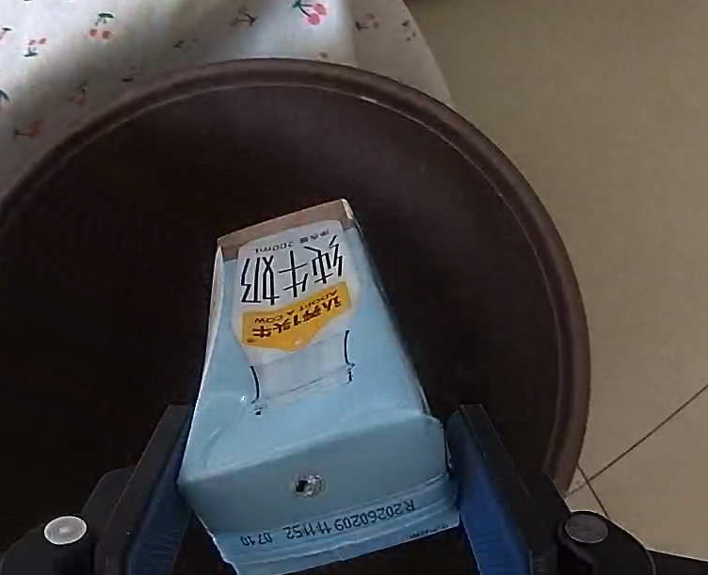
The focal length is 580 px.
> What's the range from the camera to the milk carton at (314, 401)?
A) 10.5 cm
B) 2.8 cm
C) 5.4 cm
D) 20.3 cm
A
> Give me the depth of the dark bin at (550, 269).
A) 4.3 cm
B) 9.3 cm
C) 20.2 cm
C
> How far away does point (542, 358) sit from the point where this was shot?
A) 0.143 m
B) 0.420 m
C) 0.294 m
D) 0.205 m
D
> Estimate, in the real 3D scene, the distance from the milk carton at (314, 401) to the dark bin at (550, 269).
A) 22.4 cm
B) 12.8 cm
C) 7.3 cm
B
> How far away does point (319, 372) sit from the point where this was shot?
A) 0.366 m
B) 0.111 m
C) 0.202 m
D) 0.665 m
B
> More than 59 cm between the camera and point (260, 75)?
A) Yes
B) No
B
